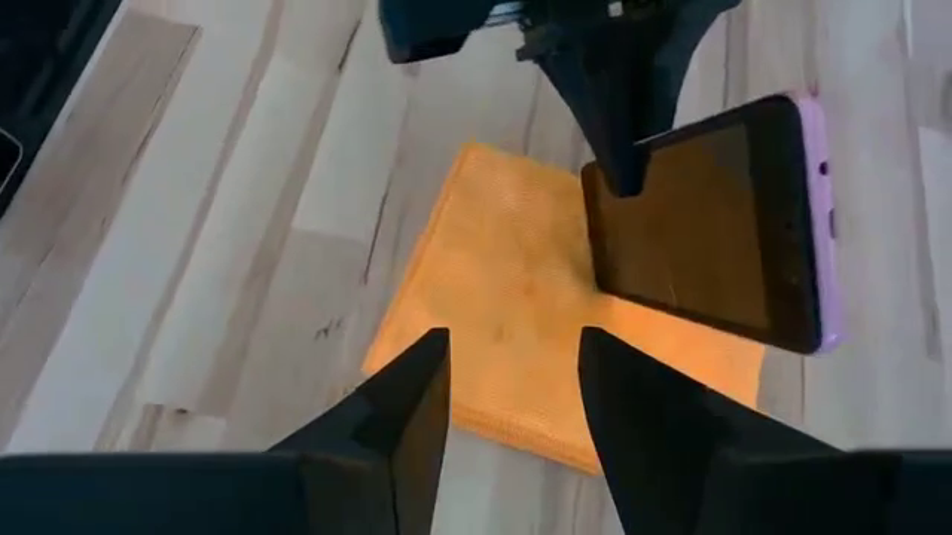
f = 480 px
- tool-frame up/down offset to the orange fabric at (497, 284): 2 in down.
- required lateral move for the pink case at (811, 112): Right.
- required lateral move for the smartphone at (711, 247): Right.
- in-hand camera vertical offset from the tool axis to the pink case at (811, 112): 2 in up.
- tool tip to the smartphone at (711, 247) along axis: 3 in.
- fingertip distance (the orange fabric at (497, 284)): 6 in.
